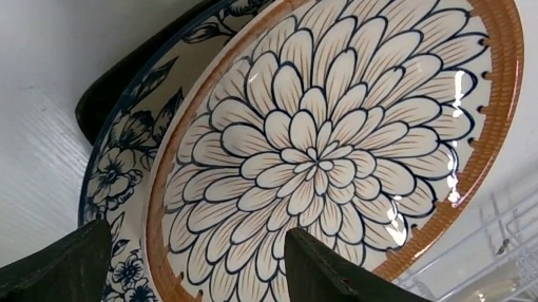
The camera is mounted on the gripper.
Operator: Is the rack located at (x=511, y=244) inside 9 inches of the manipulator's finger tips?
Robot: no
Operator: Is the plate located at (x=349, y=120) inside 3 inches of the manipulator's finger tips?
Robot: no
